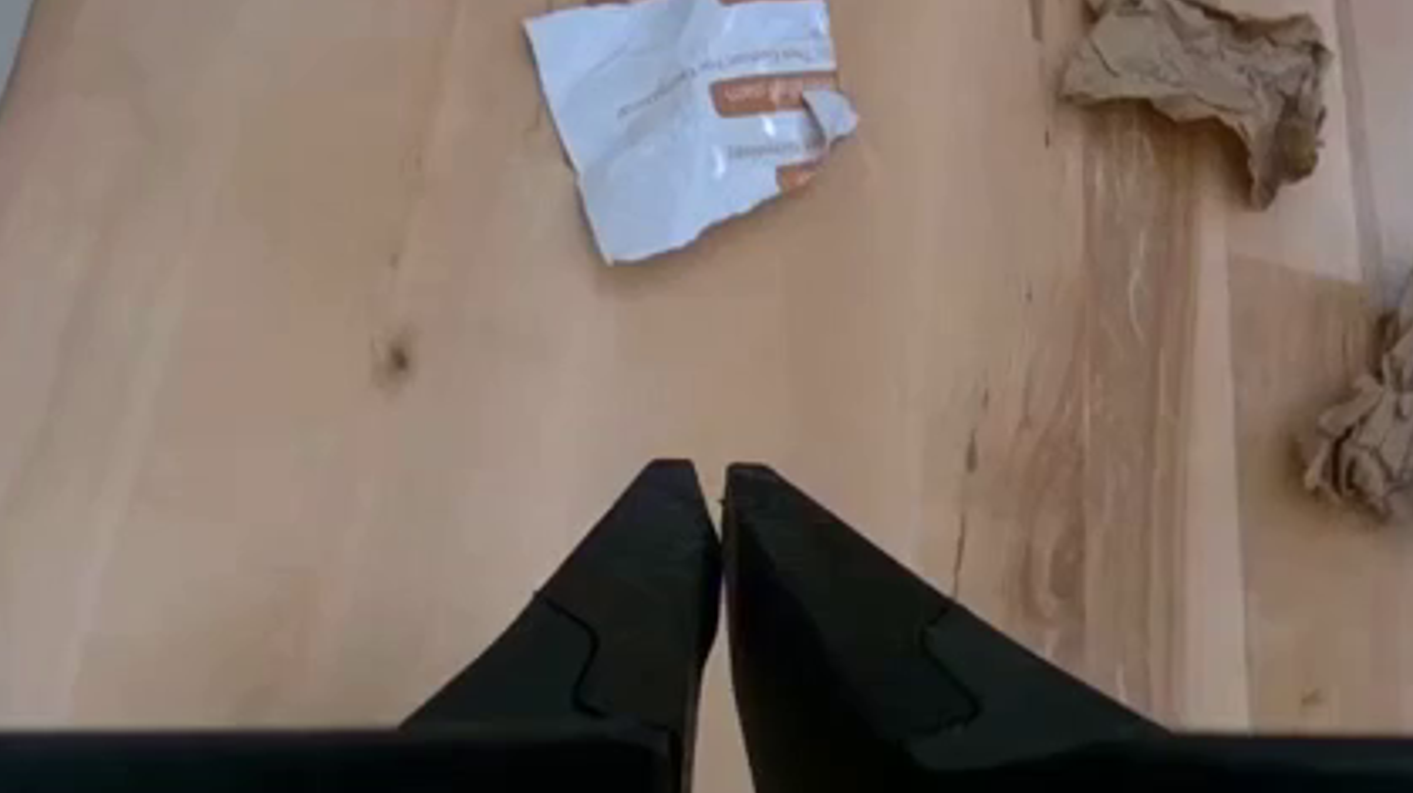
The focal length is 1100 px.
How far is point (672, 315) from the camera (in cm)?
26.8
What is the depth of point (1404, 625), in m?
0.279
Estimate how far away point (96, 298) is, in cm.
24.2
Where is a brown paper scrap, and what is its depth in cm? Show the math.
Pixel: (1188, 55)
Edges: (1093, 30), (1320, 126)
Span in the image = sqrt((1320 - 1093)^2 + (126 - 30)^2) = 246 px
True span: about 6.9 cm
Depth = focal length * true span / span in the image = 1100 * 6.9 / 246 = 30.9 cm
